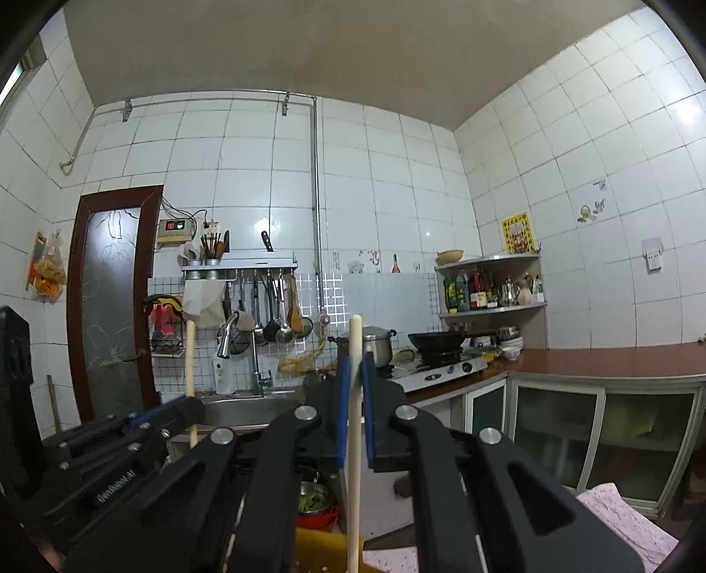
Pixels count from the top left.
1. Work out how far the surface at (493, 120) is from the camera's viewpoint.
About 168.8 cm.
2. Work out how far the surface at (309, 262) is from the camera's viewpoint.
About 147.5 cm.
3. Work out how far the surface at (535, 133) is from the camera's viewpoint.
About 136.1 cm.
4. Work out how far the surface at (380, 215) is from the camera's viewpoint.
About 169.3 cm.
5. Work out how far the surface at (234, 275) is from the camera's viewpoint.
About 123.8 cm.
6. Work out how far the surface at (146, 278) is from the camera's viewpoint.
About 112.2 cm.
